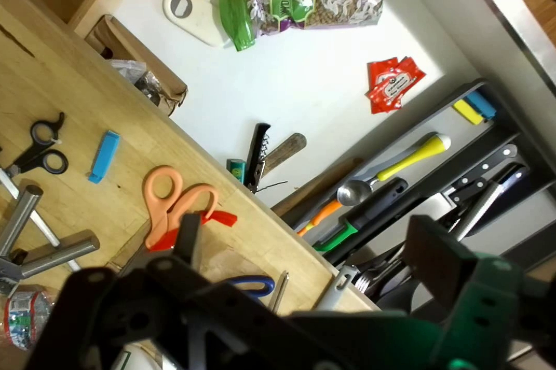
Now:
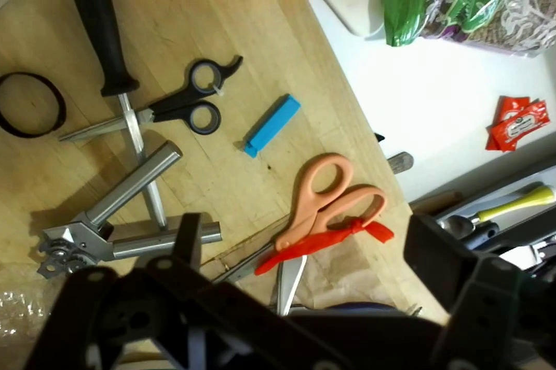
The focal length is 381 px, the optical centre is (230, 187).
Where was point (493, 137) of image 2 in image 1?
[374, 101]
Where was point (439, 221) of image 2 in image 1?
[341, 189]
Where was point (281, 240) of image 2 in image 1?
[148, 239]
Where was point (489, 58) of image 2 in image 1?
[342, 33]
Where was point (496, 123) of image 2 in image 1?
[372, 88]
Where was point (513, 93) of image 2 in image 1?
[378, 58]
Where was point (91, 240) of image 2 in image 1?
[6, 266]
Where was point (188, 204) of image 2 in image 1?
[73, 226]
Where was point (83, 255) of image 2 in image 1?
[5, 277]
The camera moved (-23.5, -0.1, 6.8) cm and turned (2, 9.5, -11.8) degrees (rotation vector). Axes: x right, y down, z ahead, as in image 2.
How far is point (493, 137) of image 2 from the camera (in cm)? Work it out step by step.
In image 1: (374, 101)
Lens distortion: small
Without the rotation = (374, 101) rotated by (-2, -9.5, 11.8) degrees = (317, 142)
Parallax in x = 317 - 493 = -176 px
Pixels from centre = 317 - 230 = 87 px
Depth = (focal length × move right - pixels from centre × move ahead) / parallax = (381 × (-23.5) - 87 × 6.8) / (-176) = (-8953.5 - 591.6) / (-176) = -9545.1 / (-176) = 54.2 cm
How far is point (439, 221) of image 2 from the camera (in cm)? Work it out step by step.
In image 1: (341, 189)
Lens distortion: small
Without the rotation = (341, 189) rotated by (-2, -9.5, 11.8) degrees = (272, 218)
Parallax in x = 272 - 439 = -167 px
Pixels from centre = 272 - 230 = 42 px
Depth = (focal length × move right - pixels from centre × move ahead) / parallax = (381 × (-23.5) - 42 × 6.8) / (-167) = (-8953.5 - 285.6) / (-167) = -9239.1 / (-167) = 55.3 cm
